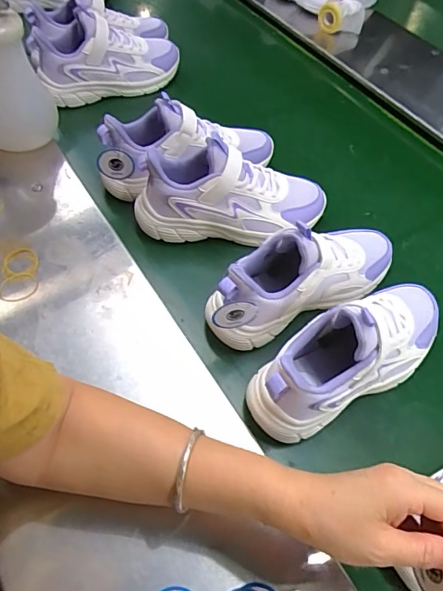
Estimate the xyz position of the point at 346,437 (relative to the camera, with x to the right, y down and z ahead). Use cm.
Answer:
(13.4, 15.1, 48.7)

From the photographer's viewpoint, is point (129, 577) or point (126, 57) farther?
point (126, 57)

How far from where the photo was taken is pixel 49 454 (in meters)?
0.36

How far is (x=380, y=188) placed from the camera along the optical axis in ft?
2.24

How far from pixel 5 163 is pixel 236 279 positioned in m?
0.41

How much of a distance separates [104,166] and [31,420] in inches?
14.71

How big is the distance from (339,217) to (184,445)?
426 millimetres

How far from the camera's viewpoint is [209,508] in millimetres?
341

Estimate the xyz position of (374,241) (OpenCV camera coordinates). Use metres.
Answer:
(0.196, -0.069, 0.566)

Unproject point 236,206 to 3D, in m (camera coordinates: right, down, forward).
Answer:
(0.019, -0.116, 0.576)

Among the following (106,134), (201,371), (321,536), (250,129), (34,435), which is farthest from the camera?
(250,129)

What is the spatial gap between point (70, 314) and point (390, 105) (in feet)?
2.25

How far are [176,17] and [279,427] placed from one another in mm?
1207

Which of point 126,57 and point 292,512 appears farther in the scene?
point 126,57

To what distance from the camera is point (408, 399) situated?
508 mm

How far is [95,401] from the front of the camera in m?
0.38

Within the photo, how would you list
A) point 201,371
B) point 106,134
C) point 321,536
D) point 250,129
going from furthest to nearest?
point 250,129 > point 106,134 > point 201,371 > point 321,536

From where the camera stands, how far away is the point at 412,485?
0.30 metres

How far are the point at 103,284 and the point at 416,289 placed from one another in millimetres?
367

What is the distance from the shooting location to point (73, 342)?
1.603 ft

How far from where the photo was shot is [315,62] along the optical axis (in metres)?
0.92

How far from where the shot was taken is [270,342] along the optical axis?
0.53 m
